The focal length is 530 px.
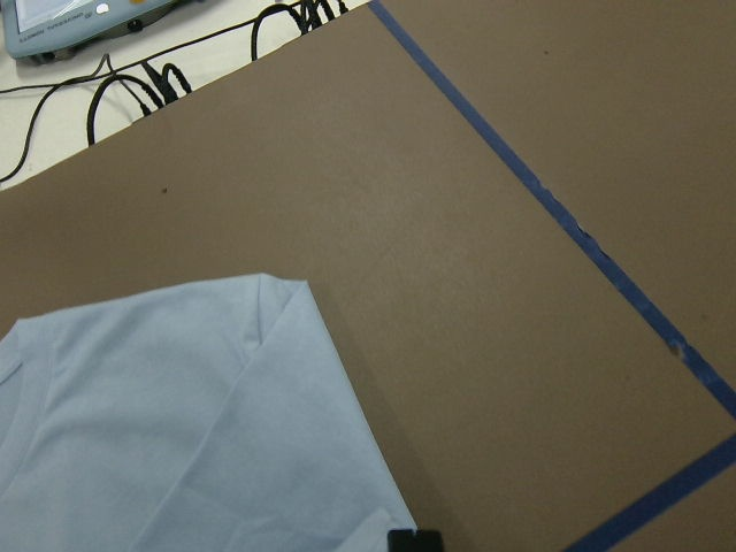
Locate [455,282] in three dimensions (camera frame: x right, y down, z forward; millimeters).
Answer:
(52, 5, 317)

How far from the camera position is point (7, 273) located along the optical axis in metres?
0.371

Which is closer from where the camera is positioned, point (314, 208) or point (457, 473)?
point (457, 473)

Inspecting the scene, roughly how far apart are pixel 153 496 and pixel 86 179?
0.796ft

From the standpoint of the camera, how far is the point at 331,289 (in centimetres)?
32.8

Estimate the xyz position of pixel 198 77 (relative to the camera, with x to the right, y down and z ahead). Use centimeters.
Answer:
(-18.6, -21.4, 57.8)

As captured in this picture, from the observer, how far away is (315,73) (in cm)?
41.7

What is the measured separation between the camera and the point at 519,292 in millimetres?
308

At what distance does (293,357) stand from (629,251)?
0.670 ft

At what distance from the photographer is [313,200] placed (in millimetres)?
361

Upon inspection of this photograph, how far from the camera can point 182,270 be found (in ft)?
1.150

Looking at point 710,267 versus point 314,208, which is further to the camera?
point 314,208

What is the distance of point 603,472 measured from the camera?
260 millimetres

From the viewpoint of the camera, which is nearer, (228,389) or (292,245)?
(228,389)

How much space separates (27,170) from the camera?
22.22 inches

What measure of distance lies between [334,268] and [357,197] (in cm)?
5.5

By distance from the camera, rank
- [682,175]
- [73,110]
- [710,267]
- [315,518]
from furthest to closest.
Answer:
[73,110], [682,175], [710,267], [315,518]

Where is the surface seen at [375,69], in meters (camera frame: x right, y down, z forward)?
(0.005, -0.157, 0.408)

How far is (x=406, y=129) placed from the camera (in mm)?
377

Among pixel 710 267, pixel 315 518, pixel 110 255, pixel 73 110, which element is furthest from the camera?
pixel 73 110

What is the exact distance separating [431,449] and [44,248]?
302mm

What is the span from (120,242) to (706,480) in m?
0.373

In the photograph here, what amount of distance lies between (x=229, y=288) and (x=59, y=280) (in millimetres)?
125
